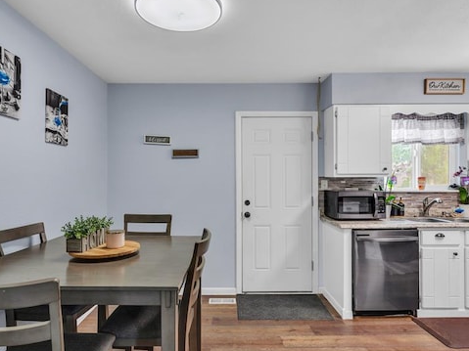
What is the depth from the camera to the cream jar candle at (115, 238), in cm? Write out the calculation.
Opposite edges: (105, 239), (125, 239)
Physical span across the view ≈ 12.3 cm
Span in the image = 125 - 105 = 20 px
Focal length ≈ 320 px
Depth = focal length · physical span / span in the image = 320 · 12.3 / 20 = 196.8 cm
